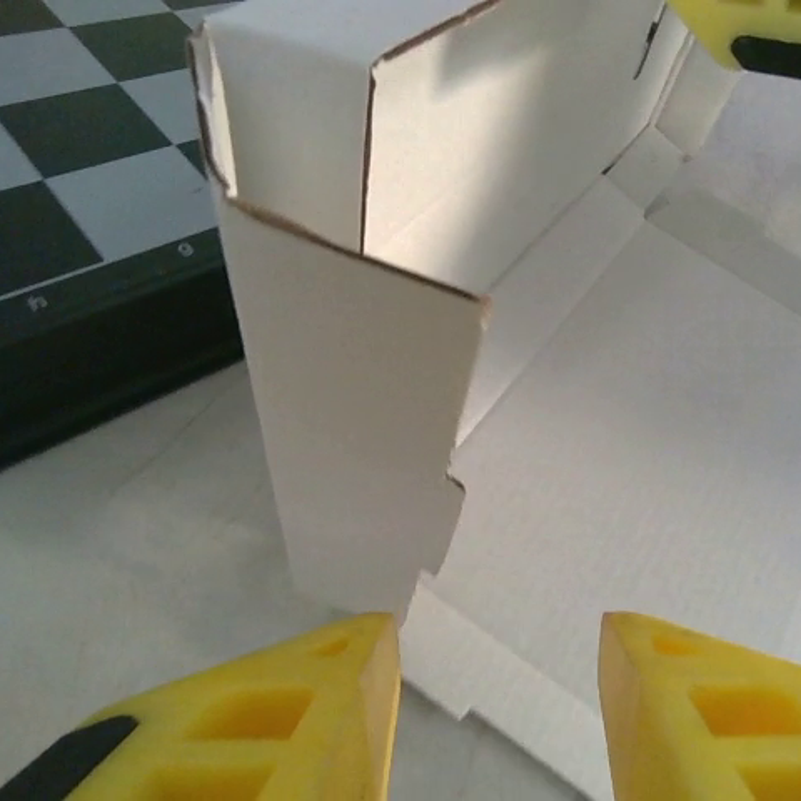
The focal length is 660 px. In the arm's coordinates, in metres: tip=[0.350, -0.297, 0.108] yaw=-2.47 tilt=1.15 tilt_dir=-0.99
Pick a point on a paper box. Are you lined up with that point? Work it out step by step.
Paper box: pixel (695, 433)
Going straight down, the gripper lands at: (428, 768)
Gap right in the image ≈ 0.091 m
Gap up in the image ≈ 0.111 m
Image right, in the arm's axes = (cos(yaw), sin(yaw)) = (cos(-2.47), sin(-2.47)) = (-0.783, -0.622)
Image up, in the arm's axes = (-sin(yaw), cos(yaw)) = (0.622, -0.783)
Move = gap right × image right + gap up × image up = 0.091 × (-0.783, -0.622) + 0.111 × (0.622, -0.783) = (-0.002, -0.144) m
Goal = tip + move = (0.350, -0.297) + (-0.002, -0.144) = (0.348, -0.441) m
Length of the move = √((-0.002)² + (-0.144)²) = 0.144 m
Lined up (within 0.02 m)? 0.144 ≥ 0.02, so no
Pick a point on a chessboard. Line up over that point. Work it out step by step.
Chessboard: pixel (100, 307)
Going straight down, the gripper lands at: (428, 768)
Gap right in the image ≈ -0.097 m
Gap up in the image ≈ 0.095 m
Image right, in the arm's axes = (cos(yaw), sin(yaw)) = (cos(-2.47), sin(-2.47)) = (-0.783, -0.622)
Image up, in the arm's axes = (-sin(yaw), cos(yaw)) = (0.622, -0.783)
Move = gap right × image right + gap up × image up = -0.097 × (-0.783, -0.622) + 0.095 × (0.622, -0.783) = (0.135, -0.014) m
Goal = tip + move = (0.350, -0.297) + (0.135, -0.014) = (0.485, -0.311) m
Length of the move = √(0.135² + (-0.014)²) = 0.136 m
Lined up to begin with (within 0.02 m)? 0.136 ≥ 0.02, so no
